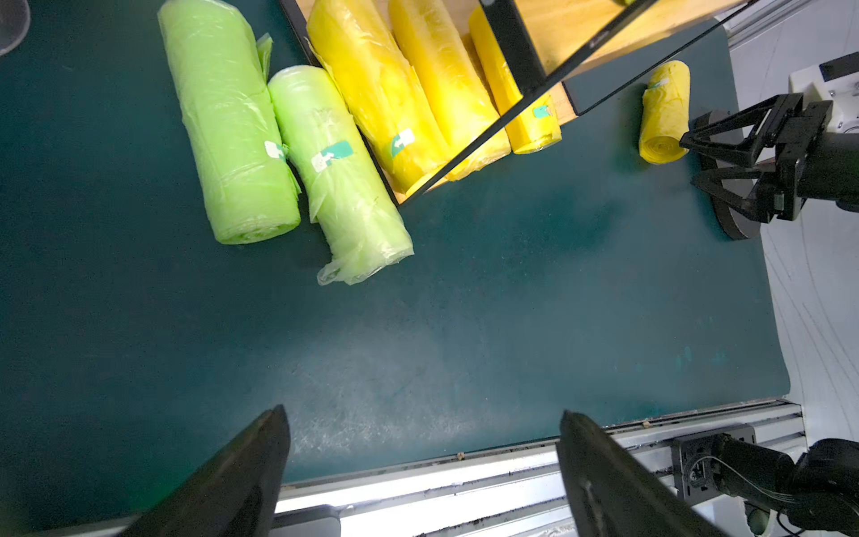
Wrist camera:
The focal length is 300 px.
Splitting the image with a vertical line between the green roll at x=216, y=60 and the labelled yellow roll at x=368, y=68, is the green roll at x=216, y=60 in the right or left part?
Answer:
Left.
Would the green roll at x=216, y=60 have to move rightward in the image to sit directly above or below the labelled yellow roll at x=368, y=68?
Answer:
Yes.
